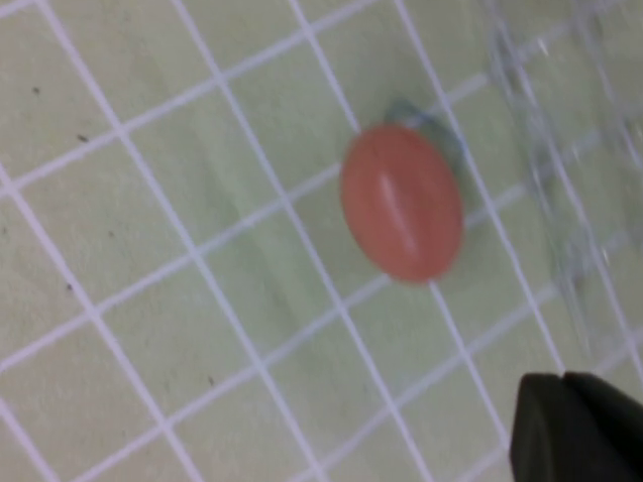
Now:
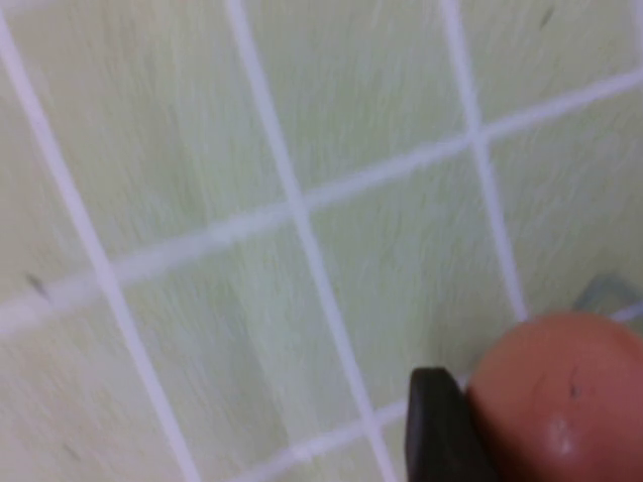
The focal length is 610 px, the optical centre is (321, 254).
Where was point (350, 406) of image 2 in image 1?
[271, 191]
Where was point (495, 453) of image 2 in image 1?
on the gripper
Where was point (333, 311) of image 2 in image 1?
[250, 133]
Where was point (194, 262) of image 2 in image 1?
[167, 112]
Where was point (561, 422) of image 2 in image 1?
[370, 141]
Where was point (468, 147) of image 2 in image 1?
[307, 30]
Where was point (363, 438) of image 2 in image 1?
[282, 210]
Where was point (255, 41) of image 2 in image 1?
out of view
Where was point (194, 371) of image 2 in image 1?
[178, 178]
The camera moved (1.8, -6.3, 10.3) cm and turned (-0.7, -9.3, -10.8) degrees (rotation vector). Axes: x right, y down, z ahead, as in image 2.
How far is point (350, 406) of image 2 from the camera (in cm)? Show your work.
Match in image 1: (271, 191)
Lens distortion: small
Without the rotation = (271, 191) rotated by (0.7, 9.3, 10.8) degrees = (383, 184)
Disparity in y = 184 - 406 = -222 px
Pixels from centre = 184 - 254 = -70 px
Depth = (focal length * move down - pixels from centre * move ahead) / disparity = (610 * (-6.3) - (-70) * 10.3) / (-222) = (-3843 - (-721)) / (-222) = -3122 / (-222) = 14.1 cm
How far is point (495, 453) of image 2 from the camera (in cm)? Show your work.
Match in image 1: it moves with the camera, so can't triangulate
Depth: about 11.0 cm
